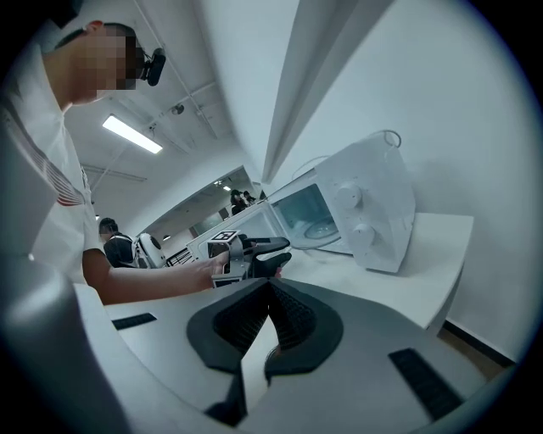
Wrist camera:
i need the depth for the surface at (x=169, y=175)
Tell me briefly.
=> 293 centimeters or so.
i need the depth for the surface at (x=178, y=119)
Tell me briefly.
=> 188 centimeters or so.
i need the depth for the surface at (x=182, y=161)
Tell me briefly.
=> 295 centimeters or so.
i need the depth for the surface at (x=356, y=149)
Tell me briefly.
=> 15 centimeters or so.
